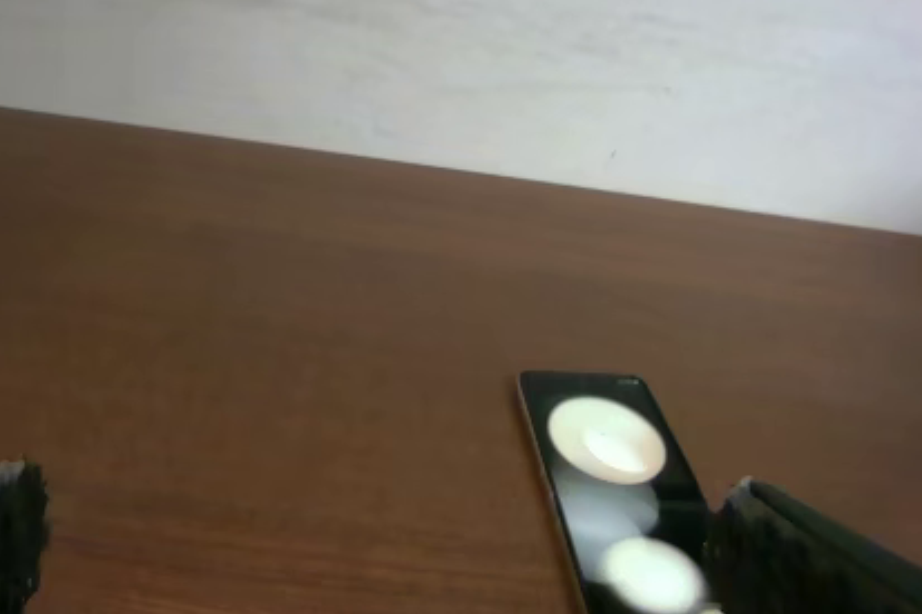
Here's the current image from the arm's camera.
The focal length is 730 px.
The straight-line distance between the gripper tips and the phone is 0.255 metres.
